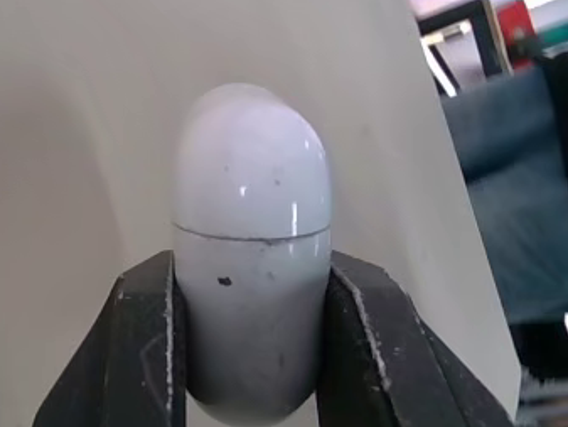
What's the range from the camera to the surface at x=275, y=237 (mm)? Estimated at 76 millimeters.
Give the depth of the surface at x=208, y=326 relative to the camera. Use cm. 7.8 centimeters from the camera.
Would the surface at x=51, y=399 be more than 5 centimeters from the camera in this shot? yes
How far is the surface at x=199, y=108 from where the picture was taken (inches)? 3.2 inches or so.
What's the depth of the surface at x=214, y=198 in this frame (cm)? Looks like 7.6 centimeters.
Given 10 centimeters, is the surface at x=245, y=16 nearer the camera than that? no
